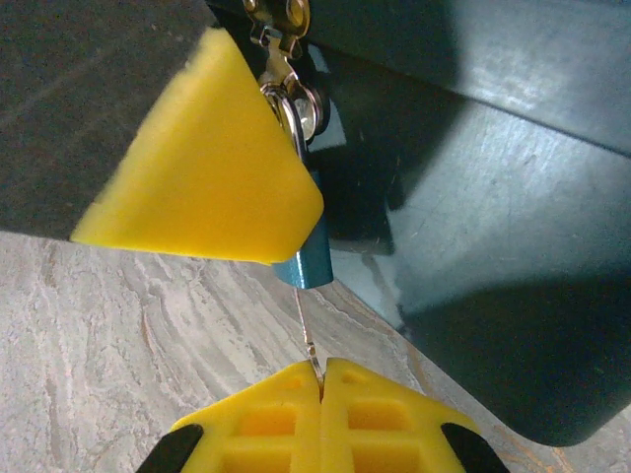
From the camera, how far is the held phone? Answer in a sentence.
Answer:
I can't find the held phone in this picture.
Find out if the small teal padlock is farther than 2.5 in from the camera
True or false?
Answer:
True.
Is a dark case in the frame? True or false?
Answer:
True.
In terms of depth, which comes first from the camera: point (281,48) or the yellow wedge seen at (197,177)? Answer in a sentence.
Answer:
The nearer one is the yellow wedge seen at (197,177).
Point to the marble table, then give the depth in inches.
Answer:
(118,336), 7.7 in
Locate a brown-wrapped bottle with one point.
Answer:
The camera can't see the brown-wrapped bottle from here.
